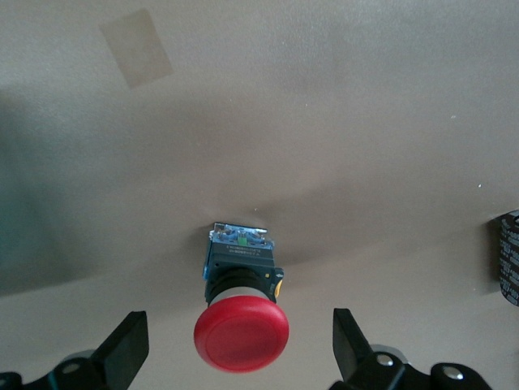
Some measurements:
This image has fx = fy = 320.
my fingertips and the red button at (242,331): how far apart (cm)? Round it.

3 centimetres

